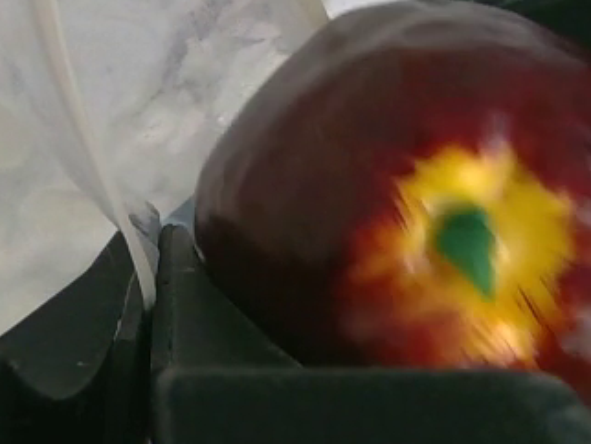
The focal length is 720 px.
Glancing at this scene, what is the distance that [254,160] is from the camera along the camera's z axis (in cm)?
9.9

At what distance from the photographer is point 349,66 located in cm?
9.4

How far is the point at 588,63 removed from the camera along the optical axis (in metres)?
0.098

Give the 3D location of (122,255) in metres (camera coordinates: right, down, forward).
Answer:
(-0.029, 0.006, 0.117)

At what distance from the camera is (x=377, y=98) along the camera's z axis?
0.089 m

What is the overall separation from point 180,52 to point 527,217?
0.883ft

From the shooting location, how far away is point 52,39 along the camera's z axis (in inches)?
10.96

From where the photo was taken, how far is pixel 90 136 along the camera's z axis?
0.305 meters

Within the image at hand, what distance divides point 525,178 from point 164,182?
0.929ft

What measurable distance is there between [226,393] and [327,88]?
0.066 metres

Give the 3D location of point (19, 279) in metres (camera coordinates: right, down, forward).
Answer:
(-0.124, 0.026, 0.313)

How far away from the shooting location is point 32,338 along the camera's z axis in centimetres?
8.2

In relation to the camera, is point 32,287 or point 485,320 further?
point 32,287

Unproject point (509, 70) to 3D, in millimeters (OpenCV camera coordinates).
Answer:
(25, -18, 89)

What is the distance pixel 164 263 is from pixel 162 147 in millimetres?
235

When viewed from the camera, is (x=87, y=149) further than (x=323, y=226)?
Yes

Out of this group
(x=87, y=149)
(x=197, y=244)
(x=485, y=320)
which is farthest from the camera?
(x=87, y=149)

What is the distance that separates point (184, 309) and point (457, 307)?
34 millimetres

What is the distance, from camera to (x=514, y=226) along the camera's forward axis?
84 mm

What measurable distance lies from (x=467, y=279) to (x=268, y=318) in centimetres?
2.6

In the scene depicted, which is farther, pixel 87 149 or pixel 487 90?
pixel 87 149

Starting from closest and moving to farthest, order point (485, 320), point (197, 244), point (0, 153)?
point (485, 320), point (197, 244), point (0, 153)

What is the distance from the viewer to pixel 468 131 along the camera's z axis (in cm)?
8.5
